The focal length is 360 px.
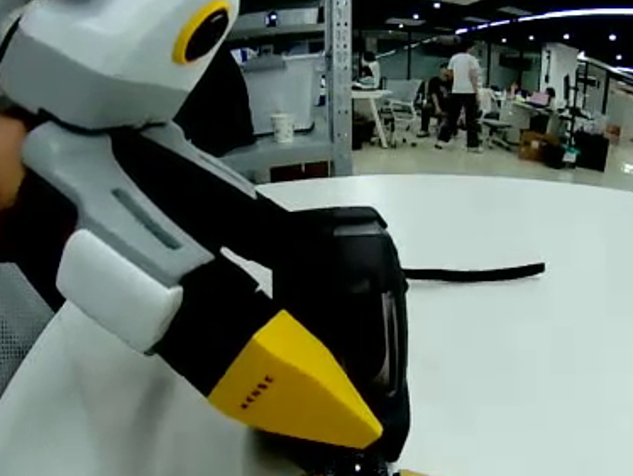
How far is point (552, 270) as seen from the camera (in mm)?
244

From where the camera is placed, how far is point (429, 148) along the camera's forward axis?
4.387m

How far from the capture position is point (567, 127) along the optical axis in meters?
3.758

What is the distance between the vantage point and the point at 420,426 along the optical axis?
5.31 inches

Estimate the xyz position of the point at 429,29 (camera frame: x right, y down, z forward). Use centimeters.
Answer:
(179.4, -381.0, 539.6)

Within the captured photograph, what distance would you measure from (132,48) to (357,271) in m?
0.099

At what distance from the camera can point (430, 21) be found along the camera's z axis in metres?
5.323

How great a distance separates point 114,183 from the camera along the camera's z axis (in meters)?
0.095

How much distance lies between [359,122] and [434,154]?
3.434ft

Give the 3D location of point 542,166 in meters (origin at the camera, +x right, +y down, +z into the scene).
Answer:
(2.693, -0.997, 3.718)

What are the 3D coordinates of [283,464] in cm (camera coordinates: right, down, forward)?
(-1.6, 9.1, 12.4)

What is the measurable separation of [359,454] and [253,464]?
0.155 feet

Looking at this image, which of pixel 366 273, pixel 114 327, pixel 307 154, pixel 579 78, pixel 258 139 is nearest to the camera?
pixel 114 327

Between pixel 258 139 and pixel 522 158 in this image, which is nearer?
pixel 258 139

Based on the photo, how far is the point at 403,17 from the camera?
17.557 ft

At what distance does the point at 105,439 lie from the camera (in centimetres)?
13.6

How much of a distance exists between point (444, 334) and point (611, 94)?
6669 mm

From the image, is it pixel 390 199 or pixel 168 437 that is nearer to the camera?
pixel 168 437

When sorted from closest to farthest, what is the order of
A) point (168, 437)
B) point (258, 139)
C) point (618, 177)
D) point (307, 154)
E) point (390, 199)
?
point (168, 437) → point (390, 199) → point (307, 154) → point (258, 139) → point (618, 177)

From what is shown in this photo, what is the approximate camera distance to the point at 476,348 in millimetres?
175

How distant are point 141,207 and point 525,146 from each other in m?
4.828

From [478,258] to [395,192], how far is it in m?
0.172

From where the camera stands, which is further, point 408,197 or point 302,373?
point 408,197
